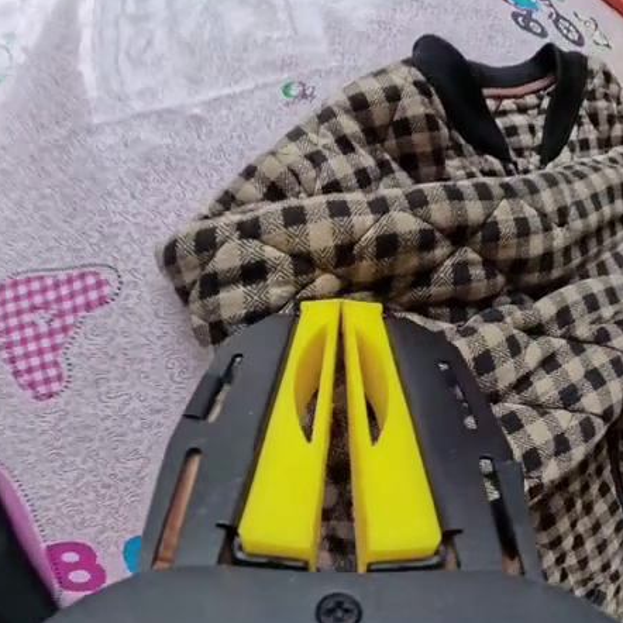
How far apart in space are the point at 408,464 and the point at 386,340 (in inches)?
1.53

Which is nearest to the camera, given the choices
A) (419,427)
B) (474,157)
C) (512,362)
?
(419,427)

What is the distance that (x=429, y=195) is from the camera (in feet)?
0.569

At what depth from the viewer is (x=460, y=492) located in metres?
0.067

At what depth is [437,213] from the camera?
172mm

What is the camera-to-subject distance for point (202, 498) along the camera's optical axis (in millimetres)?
68

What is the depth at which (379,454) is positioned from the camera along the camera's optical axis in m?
0.076

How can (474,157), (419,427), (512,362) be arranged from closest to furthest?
(419,427), (512,362), (474,157)

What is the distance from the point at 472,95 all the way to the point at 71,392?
0.301 m

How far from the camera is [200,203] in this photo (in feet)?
0.726

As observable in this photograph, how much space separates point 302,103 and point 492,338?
0.191m

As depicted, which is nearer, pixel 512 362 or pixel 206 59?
pixel 512 362

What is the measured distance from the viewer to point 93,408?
0.646ft

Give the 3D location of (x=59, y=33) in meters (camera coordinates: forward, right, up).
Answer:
(0.222, -0.194, 0.211)

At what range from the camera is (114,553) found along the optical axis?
0.615 feet

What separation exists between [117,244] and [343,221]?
0.131 metres

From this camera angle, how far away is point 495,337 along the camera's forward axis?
0.581 feet

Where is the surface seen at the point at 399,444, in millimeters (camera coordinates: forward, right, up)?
(78, 18, -27)

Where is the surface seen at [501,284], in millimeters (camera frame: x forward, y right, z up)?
(191, 98, 15)

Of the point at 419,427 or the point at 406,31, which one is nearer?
the point at 419,427

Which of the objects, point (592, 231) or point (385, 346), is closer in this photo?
point (385, 346)

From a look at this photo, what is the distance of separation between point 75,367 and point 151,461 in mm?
68

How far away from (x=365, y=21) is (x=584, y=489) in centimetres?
39.3
